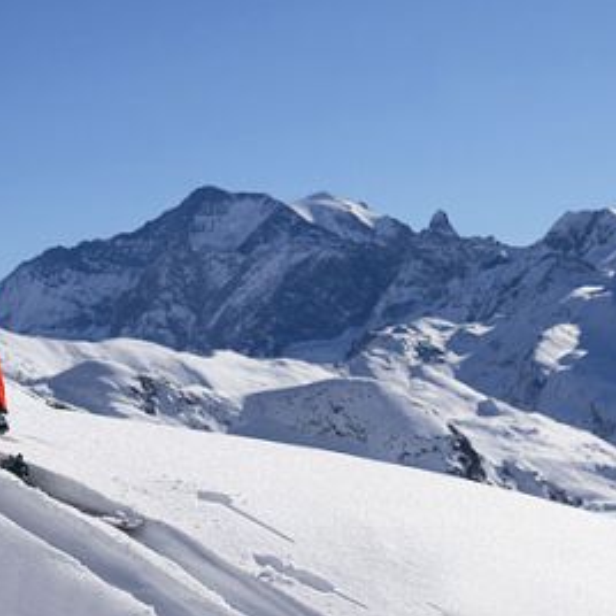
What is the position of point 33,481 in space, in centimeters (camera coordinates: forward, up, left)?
(618, -83, 132)

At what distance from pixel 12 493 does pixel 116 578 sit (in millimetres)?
776

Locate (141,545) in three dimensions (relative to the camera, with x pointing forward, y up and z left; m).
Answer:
(5.37, -0.99, 0.69)

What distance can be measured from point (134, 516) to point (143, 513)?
0.06 metres

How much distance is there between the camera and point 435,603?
6.46 m

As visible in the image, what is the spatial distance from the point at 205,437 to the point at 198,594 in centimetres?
464

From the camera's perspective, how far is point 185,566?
18.5 feet

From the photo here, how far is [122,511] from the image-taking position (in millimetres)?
6056

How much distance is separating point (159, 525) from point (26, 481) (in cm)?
68

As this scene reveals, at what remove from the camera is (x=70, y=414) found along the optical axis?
33.4 feet

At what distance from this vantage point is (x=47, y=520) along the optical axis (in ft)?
17.6

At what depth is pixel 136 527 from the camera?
5.88 metres

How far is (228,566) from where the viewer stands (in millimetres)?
5697

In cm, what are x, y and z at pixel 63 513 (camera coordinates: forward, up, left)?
(539, -86, 103)

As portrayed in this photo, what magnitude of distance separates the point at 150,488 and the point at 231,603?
1.72 meters

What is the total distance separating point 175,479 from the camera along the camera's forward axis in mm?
7593

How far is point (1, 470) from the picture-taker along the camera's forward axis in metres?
5.84
